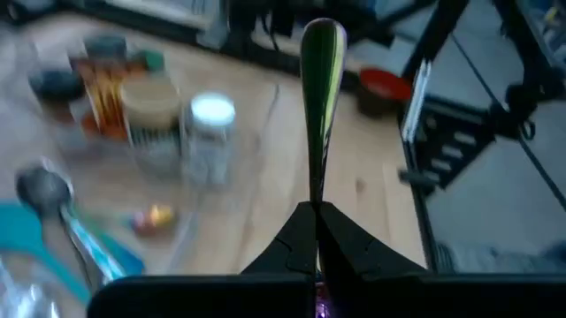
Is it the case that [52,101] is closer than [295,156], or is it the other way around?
[52,101]

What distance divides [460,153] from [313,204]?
2.231 feet

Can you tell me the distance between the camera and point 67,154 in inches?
13.67

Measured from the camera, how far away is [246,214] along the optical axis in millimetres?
349

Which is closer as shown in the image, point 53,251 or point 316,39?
point 316,39

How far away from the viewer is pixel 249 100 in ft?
1.667

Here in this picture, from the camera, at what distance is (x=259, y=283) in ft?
0.114

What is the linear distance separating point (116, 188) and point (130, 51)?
0.534 ft

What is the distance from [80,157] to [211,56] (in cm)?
32.8

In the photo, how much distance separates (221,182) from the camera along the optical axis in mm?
372

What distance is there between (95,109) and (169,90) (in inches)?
3.74

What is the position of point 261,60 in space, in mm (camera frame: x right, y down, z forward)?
(-49, -208, 583)

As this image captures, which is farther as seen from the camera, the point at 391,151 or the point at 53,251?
the point at 391,151

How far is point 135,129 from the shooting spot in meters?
0.299

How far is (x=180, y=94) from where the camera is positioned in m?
0.301

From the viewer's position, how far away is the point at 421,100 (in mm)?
535

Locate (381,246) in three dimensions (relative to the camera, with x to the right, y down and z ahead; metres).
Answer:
(0.024, 0.021, 0.070)

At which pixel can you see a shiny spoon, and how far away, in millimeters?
(320, 71), 101 millimeters
